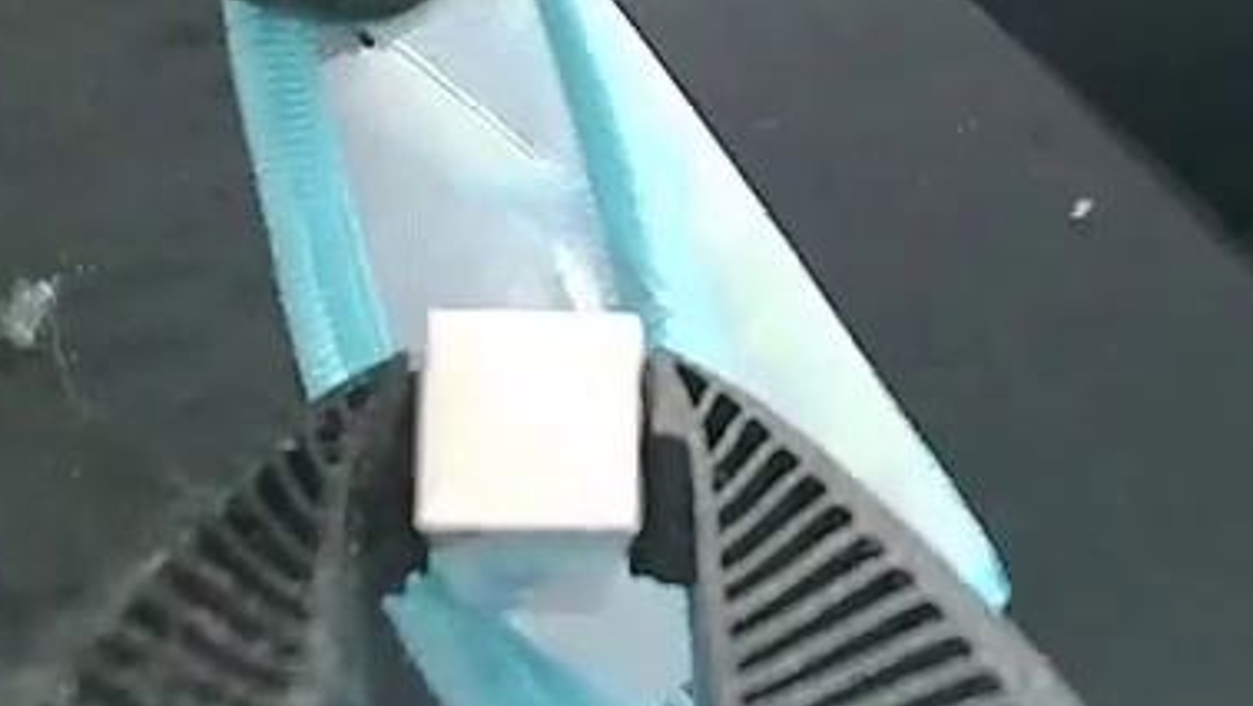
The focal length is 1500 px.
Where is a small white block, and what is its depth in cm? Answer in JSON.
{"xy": [525, 392], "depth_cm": 12.4}
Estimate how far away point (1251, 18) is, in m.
0.669
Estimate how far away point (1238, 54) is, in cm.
67.7
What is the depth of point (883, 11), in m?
0.448
